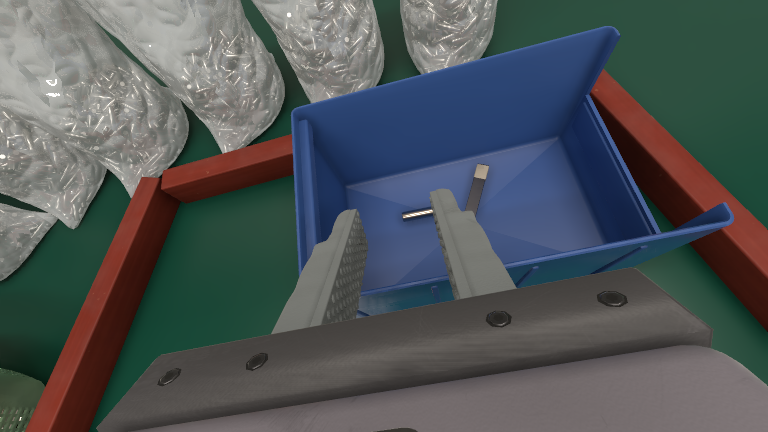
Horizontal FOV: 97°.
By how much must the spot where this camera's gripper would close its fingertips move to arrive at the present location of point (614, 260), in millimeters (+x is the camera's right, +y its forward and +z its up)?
(139, 30, -26)

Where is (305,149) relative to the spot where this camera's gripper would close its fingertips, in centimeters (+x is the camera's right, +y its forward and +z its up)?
(-6.5, 6.5, 5.1)

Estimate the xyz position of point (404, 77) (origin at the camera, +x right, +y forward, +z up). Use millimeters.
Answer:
(25, 411, 168)

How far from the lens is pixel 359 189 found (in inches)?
14.15

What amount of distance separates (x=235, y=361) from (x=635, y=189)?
0.902 ft

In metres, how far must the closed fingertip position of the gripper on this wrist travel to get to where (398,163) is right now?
0.165

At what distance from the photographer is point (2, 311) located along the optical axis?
0.392 m

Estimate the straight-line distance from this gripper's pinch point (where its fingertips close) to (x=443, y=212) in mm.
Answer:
43

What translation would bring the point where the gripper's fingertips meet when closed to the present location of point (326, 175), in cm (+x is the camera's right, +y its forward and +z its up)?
(-5.9, 11.8, 3.8)

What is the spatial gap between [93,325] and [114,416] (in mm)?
338

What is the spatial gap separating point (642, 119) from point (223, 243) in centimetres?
42.1

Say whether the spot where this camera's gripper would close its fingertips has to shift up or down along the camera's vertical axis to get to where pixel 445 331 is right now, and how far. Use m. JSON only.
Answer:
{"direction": "down", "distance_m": 0.020}

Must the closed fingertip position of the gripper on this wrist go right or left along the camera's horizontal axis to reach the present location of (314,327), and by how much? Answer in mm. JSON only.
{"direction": "left", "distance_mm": 23}

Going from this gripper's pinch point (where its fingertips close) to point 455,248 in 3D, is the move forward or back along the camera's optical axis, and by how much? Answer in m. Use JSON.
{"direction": "back", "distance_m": 0.069}

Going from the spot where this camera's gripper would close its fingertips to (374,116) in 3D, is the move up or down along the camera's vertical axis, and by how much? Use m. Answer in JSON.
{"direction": "up", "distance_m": 0.083}

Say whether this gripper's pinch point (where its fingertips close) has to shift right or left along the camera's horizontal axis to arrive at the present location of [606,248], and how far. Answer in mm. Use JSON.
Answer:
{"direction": "right", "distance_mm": 109}

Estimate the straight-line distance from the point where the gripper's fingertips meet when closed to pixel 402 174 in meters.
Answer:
0.177

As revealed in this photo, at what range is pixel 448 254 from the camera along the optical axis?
115 millimetres

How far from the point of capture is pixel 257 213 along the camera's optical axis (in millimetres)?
377

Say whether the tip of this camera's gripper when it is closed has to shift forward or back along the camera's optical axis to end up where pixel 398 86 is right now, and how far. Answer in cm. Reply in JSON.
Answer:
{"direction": "forward", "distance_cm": 6.5}
